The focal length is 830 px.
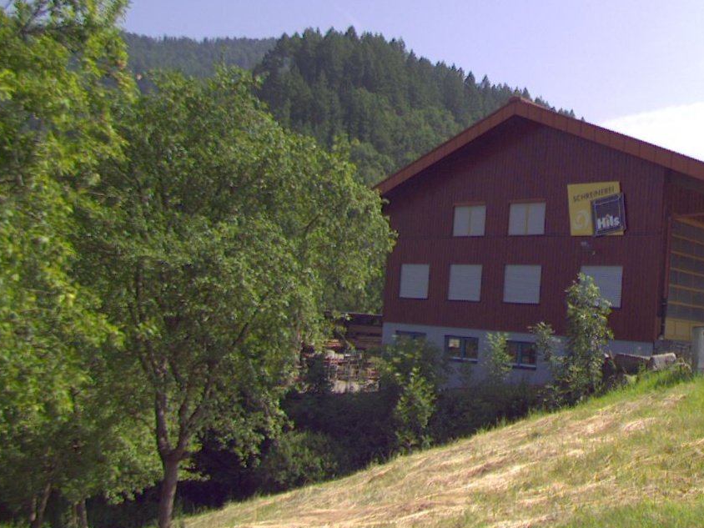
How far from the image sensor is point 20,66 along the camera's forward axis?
22.8 ft

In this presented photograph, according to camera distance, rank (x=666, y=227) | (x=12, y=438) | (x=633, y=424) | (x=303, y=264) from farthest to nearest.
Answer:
(x=666, y=227)
(x=12, y=438)
(x=303, y=264)
(x=633, y=424)

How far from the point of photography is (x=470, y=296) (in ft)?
115

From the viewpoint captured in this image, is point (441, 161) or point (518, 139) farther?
point (441, 161)

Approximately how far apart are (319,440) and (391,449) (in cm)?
235

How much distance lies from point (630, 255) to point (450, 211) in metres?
9.35

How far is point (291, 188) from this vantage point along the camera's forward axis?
12943 millimetres

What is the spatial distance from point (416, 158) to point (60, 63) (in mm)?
30495

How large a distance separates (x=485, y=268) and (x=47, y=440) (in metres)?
21.8

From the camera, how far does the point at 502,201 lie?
33.9 meters

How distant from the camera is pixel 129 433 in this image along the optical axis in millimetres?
17030

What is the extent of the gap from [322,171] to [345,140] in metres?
1.51

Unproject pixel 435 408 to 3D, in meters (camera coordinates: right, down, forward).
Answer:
(2.76, 4.53, 26.86)

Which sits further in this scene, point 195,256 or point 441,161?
point 441,161

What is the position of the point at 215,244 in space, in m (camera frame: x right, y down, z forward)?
(-1.65, -0.22, 10.64)

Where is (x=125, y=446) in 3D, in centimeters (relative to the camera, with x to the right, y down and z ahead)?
(-417, 331, 1633)

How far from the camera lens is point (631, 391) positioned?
16186 mm

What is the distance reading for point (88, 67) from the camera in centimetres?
644

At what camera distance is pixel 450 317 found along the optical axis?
117 feet

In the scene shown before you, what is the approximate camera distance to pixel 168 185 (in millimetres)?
14239

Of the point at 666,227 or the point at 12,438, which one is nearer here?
the point at 12,438

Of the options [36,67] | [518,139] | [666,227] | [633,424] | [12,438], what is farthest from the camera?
[518,139]

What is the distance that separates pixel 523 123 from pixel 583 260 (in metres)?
6.36
